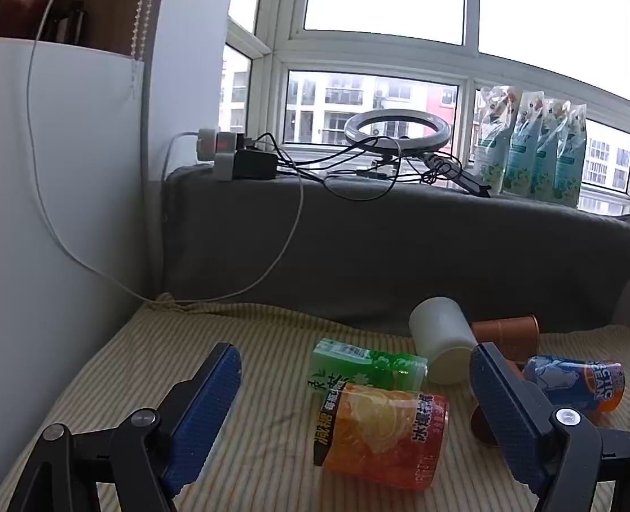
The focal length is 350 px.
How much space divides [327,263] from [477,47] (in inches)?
42.34

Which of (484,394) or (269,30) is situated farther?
(269,30)

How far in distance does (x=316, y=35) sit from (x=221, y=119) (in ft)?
1.531

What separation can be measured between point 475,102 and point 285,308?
1.062 m

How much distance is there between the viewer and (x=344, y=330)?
1.606 feet

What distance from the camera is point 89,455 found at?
0.062 meters

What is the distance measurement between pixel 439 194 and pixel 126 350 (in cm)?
47.6

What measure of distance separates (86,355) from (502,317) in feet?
2.067

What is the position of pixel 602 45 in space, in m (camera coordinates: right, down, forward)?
(1.195, -0.923, 0.888)

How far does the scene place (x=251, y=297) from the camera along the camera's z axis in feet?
1.714

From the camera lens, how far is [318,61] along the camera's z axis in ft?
3.585

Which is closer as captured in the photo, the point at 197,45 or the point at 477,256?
the point at 477,256

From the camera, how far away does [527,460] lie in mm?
61

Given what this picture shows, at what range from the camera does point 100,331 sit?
1.411 ft

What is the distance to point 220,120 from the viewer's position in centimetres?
97.9

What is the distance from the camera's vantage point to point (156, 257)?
1.809 ft

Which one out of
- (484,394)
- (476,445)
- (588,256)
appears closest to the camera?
(484,394)

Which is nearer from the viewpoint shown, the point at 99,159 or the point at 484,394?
the point at 484,394

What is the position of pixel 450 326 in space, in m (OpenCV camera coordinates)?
(0.151, 0.080, 0.362)

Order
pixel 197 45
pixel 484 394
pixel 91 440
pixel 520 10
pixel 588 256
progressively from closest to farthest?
pixel 91 440 → pixel 484 394 → pixel 588 256 → pixel 197 45 → pixel 520 10

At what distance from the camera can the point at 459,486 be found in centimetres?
23.1

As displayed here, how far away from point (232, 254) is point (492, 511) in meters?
0.462

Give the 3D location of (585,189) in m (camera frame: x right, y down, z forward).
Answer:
(1.102, -0.277, 1.092)
